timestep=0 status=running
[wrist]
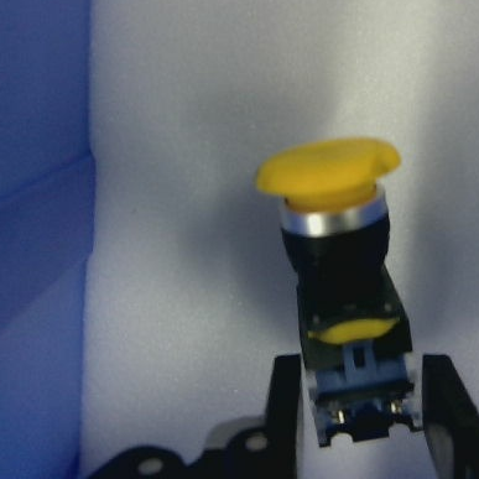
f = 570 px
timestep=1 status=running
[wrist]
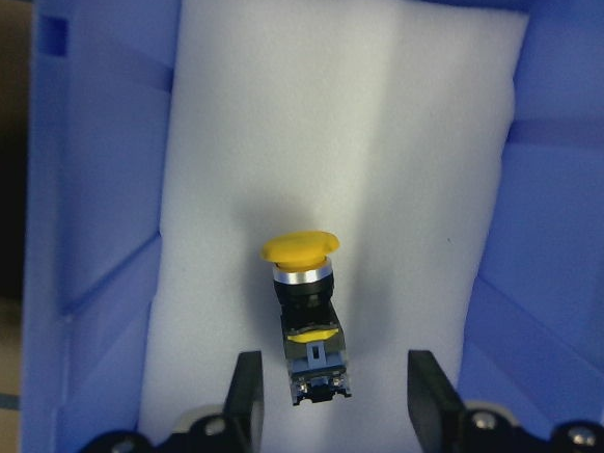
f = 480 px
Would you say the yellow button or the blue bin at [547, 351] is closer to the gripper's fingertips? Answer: The yellow button.
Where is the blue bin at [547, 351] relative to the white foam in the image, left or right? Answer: Right.
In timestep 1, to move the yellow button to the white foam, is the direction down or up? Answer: Up.
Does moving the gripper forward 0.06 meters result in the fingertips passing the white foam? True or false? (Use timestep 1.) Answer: False.
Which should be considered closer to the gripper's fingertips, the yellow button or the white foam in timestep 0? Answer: The yellow button.
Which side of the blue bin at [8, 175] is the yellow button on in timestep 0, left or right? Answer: Right.
